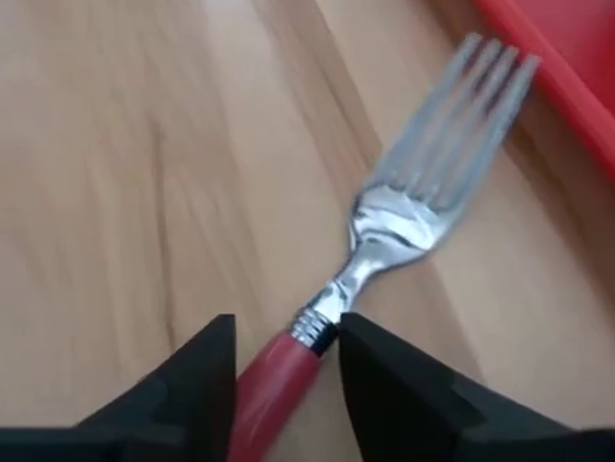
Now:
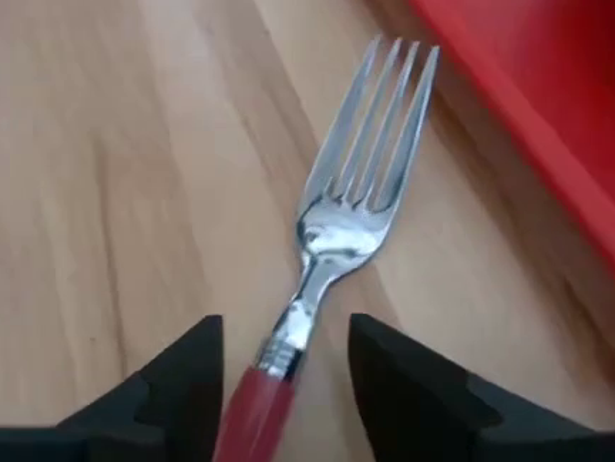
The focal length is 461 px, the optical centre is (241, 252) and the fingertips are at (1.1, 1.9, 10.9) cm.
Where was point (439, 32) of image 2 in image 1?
[512, 36]
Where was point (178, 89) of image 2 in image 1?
[240, 84]
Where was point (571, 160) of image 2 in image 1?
out of view
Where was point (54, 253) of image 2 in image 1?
[104, 231]
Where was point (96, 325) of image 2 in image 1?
[145, 305]
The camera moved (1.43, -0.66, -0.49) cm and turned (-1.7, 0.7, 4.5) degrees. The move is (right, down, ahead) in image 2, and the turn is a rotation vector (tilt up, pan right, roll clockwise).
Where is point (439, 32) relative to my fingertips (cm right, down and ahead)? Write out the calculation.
Same point in image 1: (512, 36)
Lens distortion: small
Without the rotation = (512, 36) rotated by (1.7, -0.7, -4.5) degrees = (490, 0)
Parallax in x = 490 - 439 = 51 px
Pixels from centre = 490 - 241 = 249 px
Depth = (focal length * move right - pixels from centre * move ahead) / parallax = (461 * 1.43 - 249 * (-0.49)) / 51 = (659.23 - (-122.01)) / 51 = 781.24 / 51 = 15.3 cm
Right of the camera = (x - centre x) * depth / focal length = (439 - 241) * 15.3 / 461 = 6.6 cm
Down from the camera = (y - centre y) * depth / focal length = (32 - 252) * 15.3 / 461 = -7.3 cm
From the fingertips = (right, down, depth) - fingertips = (6.6, -7.3, 15.3) - (1.1, 1.9, 10.9) = (5.5, -9.2, 4.4) cm
Would the fingertips close on that exact spot? no
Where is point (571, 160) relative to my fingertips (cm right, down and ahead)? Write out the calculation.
Same point in image 1: out of view, so can't triangulate
Estimated depth ~ 11.4 cm
Right of the camera = (x - centre x) * depth / focal length = (571 - 241) * 11.4 / 461 = 8.2 cm
Down from the camera = (y - centre y) * depth / focal length = (160 - 252) * 11.4 / 461 = -2.3 cm
From the fingertips = (right, down, depth) - fingertips = (8.2, -2.3, 11.4) - (1.1, 1.9, 10.9) = (7.1, -4.2, 0.5) cm
Would the fingertips close on that exact spot? no
